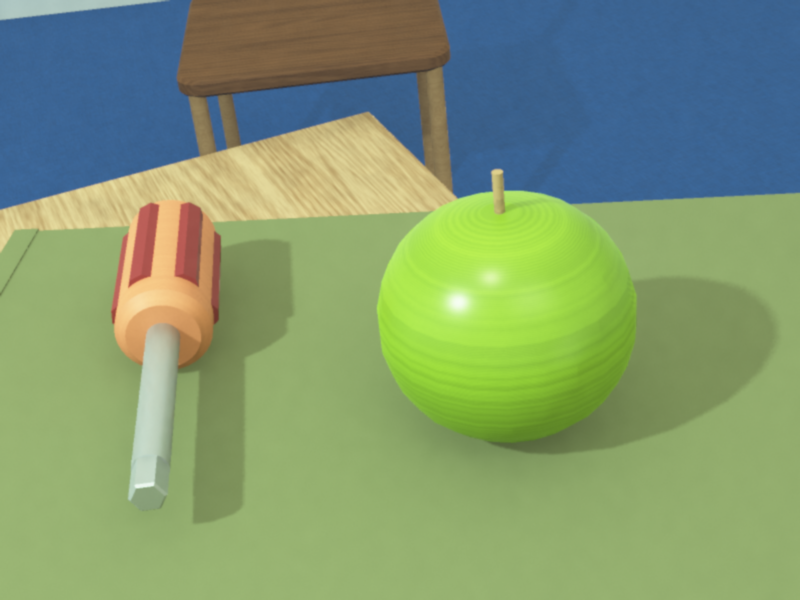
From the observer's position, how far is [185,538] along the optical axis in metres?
0.308

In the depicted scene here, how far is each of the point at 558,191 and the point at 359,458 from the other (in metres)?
2.374

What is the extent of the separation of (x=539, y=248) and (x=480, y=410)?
0.038 meters

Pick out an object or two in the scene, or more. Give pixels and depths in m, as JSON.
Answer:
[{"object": "screwdriver", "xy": [164, 325], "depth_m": 0.350}]

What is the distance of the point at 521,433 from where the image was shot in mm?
307

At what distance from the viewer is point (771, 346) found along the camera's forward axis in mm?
348

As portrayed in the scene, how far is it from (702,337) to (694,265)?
1.41 inches

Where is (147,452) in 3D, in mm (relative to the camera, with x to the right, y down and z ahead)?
(-57, 35, 306)

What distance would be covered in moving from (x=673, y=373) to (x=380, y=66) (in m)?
1.833

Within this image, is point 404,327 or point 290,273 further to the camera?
point 290,273

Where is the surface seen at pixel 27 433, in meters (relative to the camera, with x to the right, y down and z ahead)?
(-0.096, 0.034, 0.347)

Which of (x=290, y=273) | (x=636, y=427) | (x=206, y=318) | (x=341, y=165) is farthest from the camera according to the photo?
(x=341, y=165)

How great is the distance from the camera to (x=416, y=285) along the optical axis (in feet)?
0.987

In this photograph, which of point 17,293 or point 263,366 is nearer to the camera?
point 263,366

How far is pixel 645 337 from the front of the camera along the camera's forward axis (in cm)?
35.6

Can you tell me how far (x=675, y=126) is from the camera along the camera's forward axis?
112.29 inches

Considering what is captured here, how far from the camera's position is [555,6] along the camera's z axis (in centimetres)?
349.0

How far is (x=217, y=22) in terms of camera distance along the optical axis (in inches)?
91.92
